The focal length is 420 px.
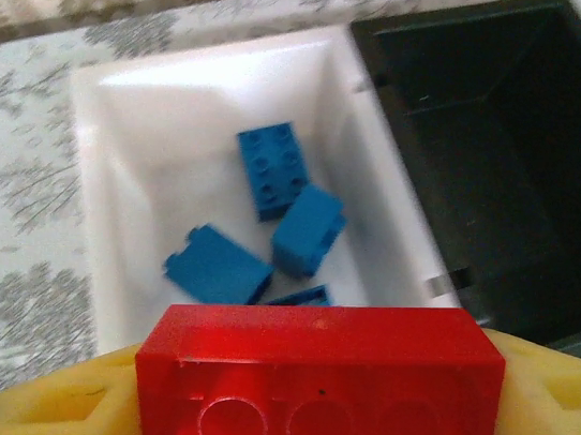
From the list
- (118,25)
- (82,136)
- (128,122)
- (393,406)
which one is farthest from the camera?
(118,25)

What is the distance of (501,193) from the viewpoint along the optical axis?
245mm

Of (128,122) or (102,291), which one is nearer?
(102,291)

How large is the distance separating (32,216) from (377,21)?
0.679ft

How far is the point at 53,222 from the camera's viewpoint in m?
0.23

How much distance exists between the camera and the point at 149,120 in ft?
0.65

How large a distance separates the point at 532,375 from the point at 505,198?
20.1 centimetres

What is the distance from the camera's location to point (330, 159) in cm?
23.0

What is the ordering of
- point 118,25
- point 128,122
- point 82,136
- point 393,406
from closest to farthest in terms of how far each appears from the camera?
1. point 393,406
2. point 82,136
3. point 128,122
4. point 118,25

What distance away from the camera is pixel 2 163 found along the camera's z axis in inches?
9.56

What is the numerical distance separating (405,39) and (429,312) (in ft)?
0.51

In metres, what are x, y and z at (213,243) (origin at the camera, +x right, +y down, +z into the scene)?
(-0.035, 0.012, 0.196)

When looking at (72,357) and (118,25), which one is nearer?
(72,357)

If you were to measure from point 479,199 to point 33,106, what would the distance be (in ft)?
0.90

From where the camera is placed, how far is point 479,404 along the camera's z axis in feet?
0.22

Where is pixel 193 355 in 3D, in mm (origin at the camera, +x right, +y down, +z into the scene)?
(-16, 22, 69)

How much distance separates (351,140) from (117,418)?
14.9 cm

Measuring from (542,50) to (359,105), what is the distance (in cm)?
12.0

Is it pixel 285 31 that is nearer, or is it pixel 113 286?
pixel 113 286

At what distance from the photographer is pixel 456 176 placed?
9.75 inches

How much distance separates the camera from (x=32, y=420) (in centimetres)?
6.9

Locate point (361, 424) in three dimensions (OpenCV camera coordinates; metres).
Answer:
(0.012, 0.034, 0.069)

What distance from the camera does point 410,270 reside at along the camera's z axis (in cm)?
15.4
